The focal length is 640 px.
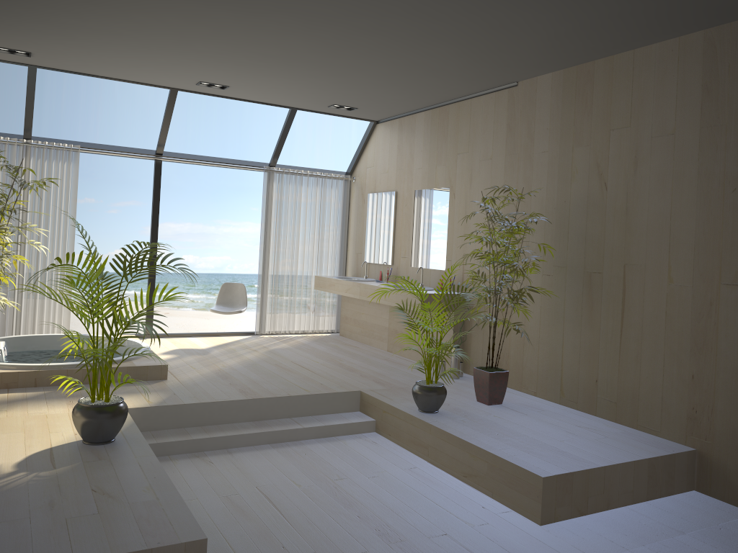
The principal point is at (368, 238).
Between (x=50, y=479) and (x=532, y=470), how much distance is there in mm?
2504

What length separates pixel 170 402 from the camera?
15.0 ft

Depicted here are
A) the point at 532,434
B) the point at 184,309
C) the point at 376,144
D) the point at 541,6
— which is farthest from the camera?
the point at 184,309

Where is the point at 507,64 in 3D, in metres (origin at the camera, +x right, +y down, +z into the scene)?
(1.14, -1.43, 5.26)

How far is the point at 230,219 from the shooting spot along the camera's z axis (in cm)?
1785

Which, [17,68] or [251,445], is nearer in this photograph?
[251,445]

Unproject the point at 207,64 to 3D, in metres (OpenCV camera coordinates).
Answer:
(-1.45, -1.57, 5.75)

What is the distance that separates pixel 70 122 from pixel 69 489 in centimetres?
1515

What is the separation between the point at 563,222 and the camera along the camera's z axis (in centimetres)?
523

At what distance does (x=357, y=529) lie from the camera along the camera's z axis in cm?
330

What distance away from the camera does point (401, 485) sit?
394 centimetres

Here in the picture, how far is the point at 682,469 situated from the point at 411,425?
1776 mm

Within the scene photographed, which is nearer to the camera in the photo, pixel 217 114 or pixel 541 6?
pixel 541 6

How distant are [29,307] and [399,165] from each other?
4.28 metres

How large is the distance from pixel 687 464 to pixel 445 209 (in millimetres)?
3355

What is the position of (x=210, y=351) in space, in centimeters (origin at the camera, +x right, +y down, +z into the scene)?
(-165, 119, 667)

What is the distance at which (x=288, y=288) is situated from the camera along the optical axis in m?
8.07

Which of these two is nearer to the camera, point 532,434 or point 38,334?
point 532,434

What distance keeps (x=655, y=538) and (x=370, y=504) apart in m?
1.53

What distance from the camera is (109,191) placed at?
16.7m

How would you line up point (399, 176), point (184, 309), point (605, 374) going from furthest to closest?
point (184, 309) → point (399, 176) → point (605, 374)

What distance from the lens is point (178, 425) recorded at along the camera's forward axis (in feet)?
14.9

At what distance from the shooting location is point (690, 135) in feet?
14.0
